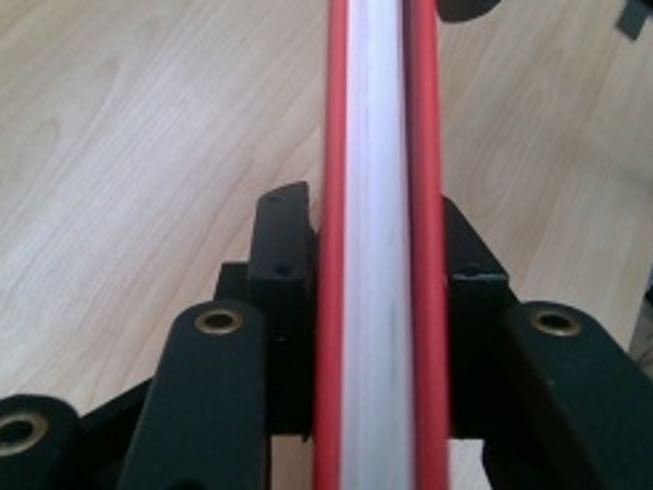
(1) distance from camera to the spot at x=545, y=278?
Solution: roughly 36.8 cm
(2) Need depth of the spot at x=185, y=344 from the camera.
Solution: roughly 7.0 cm
(3) Judging from the image, how far is the spot at x=185, y=344 from the spot at x=393, y=443?
Solution: roughly 2.7 cm
(4) The spot at x=625, y=270 or the spot at x=25, y=209, which one's closer?
Solution: the spot at x=25, y=209
(5) Hey, which is nearer the camera, the spot at x=393, y=443 or the spot at x=630, y=291?
Solution: the spot at x=393, y=443
(6) I want to know how far the spot at x=451, y=54 is from the spot at x=630, y=291.
Solution: roughly 19.7 cm
